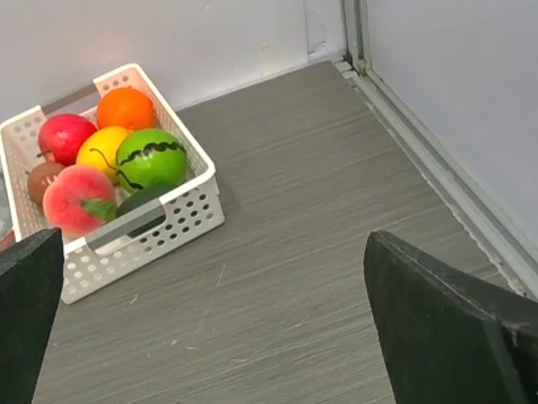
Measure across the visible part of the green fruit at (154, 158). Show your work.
Real span ≈ 7.5 cm
Opposite edges: (117, 164), (184, 154)
Span in the image = √((184 − 117)² + (164 − 154)²) = 68 px
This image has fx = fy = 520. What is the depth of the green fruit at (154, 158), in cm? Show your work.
Depth = focal length × real span ÷ span in the image = 520 × 7.5 ÷ 68 = 57.4 cm
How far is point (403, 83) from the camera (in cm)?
67.0
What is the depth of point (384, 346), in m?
0.132
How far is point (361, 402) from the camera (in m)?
0.399
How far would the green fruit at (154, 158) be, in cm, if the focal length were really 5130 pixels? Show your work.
Depth = focal length × real span ÷ span in the image = 5130 × 7.5 ÷ 68 = 565.8 cm
